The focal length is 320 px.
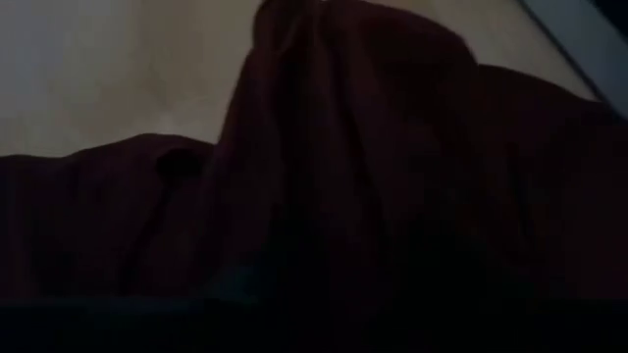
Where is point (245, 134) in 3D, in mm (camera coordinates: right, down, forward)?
(-26, -16, 117)

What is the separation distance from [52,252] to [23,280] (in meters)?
0.010

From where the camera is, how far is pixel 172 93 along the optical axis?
12.3 cm

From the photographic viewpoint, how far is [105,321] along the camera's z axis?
36 mm

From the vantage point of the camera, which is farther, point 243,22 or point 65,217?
point 243,22

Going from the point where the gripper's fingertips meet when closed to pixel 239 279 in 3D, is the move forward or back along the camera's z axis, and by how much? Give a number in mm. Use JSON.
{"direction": "back", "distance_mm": 44}

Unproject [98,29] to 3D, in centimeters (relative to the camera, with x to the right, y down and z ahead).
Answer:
(-9.1, -6.1, 13.0)

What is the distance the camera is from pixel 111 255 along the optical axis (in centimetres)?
10.1

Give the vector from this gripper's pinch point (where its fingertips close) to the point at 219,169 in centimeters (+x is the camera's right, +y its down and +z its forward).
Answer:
(-4.5, -2.2, 0.2)

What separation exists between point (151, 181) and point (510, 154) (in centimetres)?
13.6

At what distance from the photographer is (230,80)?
12.7 cm

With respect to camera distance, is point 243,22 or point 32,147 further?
point 243,22

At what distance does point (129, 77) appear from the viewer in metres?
0.124

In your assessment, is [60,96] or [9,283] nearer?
[9,283]

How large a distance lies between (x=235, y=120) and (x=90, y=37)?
0.236ft

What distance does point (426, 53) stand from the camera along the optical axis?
13.9cm

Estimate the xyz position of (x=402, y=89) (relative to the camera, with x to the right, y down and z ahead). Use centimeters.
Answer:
(3.5, -3.7, 13.3)

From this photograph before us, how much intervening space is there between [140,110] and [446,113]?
0.397 feet

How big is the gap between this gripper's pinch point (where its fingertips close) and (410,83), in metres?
0.070

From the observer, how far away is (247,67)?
0.129 metres

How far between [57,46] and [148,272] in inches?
3.94

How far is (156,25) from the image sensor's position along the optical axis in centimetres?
13.3

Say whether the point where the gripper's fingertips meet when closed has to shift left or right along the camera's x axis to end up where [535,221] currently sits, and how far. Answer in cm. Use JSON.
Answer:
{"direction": "right", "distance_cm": 7.1}

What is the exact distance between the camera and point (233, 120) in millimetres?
120

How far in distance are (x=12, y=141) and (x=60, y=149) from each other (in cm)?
1.7
